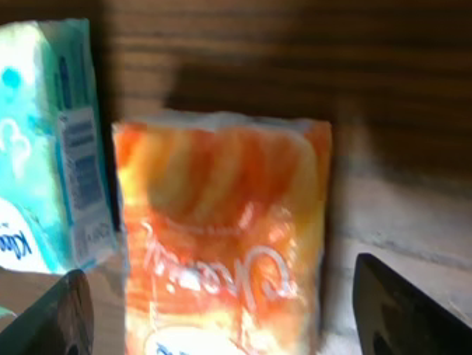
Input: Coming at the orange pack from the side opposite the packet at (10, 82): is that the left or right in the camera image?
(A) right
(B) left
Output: (A) right
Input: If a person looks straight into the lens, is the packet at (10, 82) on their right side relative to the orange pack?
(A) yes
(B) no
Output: (A) yes
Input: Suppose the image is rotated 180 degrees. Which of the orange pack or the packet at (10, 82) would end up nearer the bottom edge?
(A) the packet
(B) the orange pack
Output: (A) the packet
